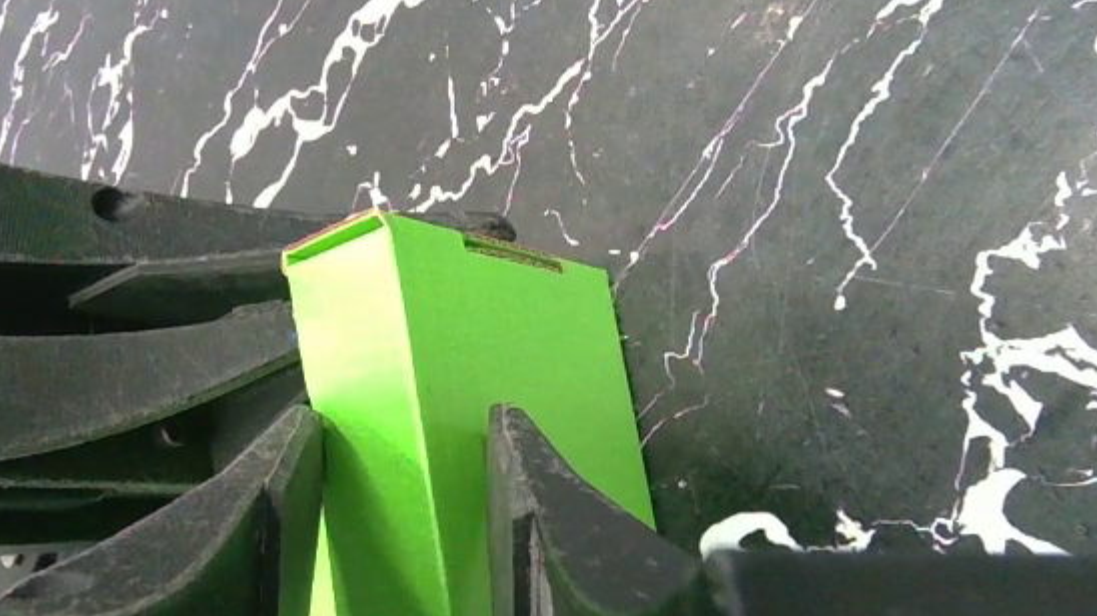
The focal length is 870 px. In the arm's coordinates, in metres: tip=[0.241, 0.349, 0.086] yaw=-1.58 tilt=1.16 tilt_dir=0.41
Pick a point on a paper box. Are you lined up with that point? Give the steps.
Paper box: at (449, 315)
Where the gripper would land if lowered vertically: (404, 425)
Offset right in the picture ≈ 0.005 m
Offset up in the picture ≈ 0.019 m
Picture right, in the arm's axes = (cos(yaw), sin(yaw)) = (cos(-1.58), sin(-1.58)) = (-0.009, -1.000)
Picture up, in the arm's axes = (-sin(yaw), cos(yaw)) = (1.000, -0.009)
Move = offset right · picture right + offset up · picture up = 0.005 · (-0.009, -1.000) + 0.019 · (1.000, -0.009) = (0.019, -0.005) m
Goal = tip + move = (0.241, 0.349) + (0.019, -0.005) = (0.260, 0.344) m
Distance to move = √(0.019² + (-0.005)²) = 0.01965 m
Lined up (within 0.02 m)? 0.01965 < 0.02, so yes
